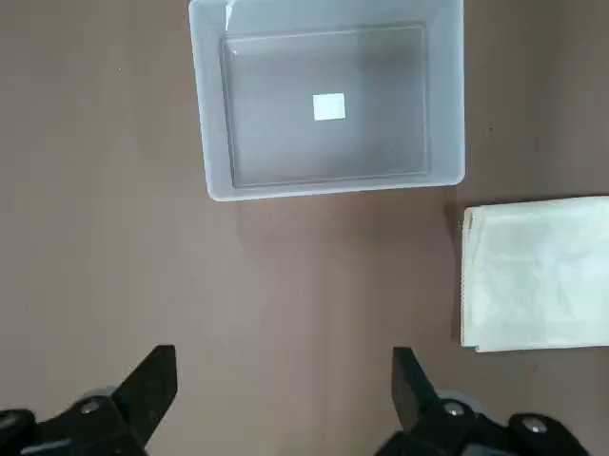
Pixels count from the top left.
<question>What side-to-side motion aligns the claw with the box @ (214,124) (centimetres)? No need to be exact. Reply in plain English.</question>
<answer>The lateral shift required before the jaws line up with the box @ (214,124) is 12 cm to the left.</answer>
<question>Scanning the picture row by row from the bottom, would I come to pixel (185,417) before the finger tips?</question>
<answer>Yes.</answer>
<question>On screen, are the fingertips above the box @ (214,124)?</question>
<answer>No.</answer>
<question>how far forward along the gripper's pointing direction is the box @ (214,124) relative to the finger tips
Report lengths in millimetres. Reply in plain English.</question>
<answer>The approach-axis offset between the TCP and the box @ (214,124) is 352 mm.</answer>
